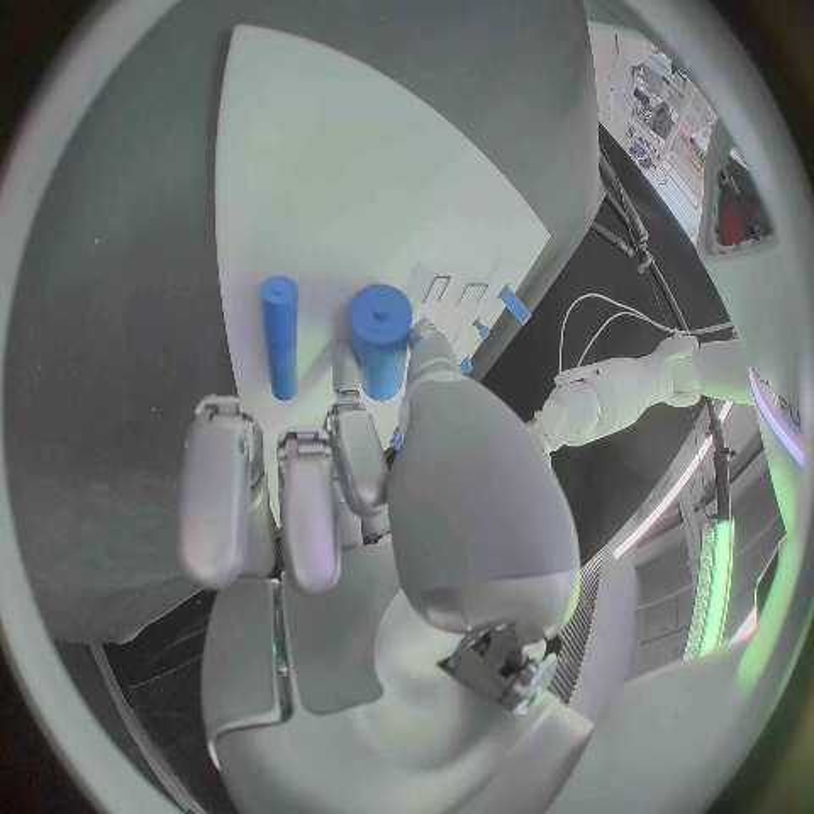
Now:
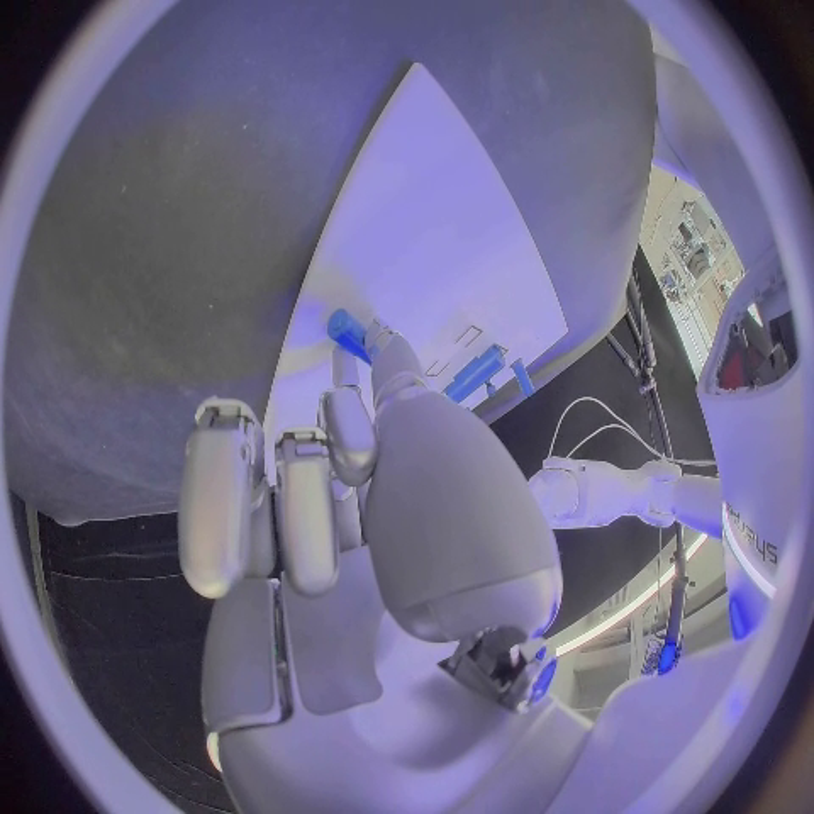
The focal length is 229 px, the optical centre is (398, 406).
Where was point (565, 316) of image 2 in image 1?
[543, 222]
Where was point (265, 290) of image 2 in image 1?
[195, 360]
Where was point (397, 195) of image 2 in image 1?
[285, 181]
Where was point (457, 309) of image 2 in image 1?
[415, 267]
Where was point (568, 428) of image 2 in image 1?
[573, 333]
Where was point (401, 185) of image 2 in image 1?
[284, 167]
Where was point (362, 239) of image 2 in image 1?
[267, 252]
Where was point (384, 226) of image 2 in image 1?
[286, 223]
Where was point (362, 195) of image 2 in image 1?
[243, 207]
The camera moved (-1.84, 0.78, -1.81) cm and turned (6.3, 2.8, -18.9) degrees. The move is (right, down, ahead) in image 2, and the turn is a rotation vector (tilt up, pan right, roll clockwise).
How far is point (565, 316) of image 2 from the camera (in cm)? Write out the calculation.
Match in image 1: (543, 222)
Lens distortion: too large to triangulate
Estimated depth ≈ 24.6 cm
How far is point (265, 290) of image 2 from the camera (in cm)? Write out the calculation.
Match in image 1: (195, 360)
Lens distortion: too large to triangulate
Estimated depth ≈ 8.9 cm
